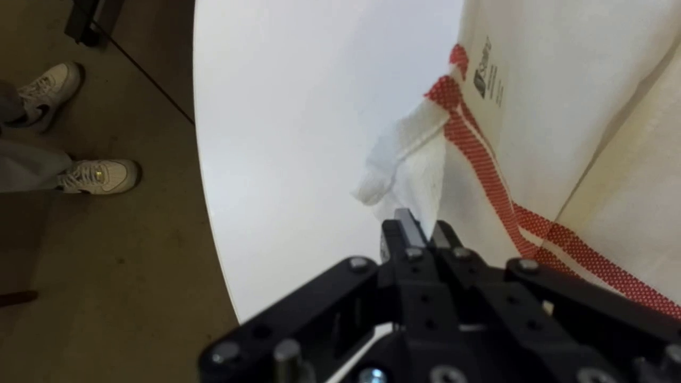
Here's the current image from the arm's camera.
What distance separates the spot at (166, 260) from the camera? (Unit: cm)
Approximately 125.5 cm
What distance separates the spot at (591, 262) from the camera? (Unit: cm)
Approximately 20.4 cm
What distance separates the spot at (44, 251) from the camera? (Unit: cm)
Approximately 142.8 cm
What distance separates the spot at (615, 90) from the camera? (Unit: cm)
Approximately 19.9 cm
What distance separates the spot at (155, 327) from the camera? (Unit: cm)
Approximately 127.1 cm
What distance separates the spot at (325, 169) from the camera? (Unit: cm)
Approximately 24.6 cm
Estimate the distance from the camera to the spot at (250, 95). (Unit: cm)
Approximately 25.9 cm
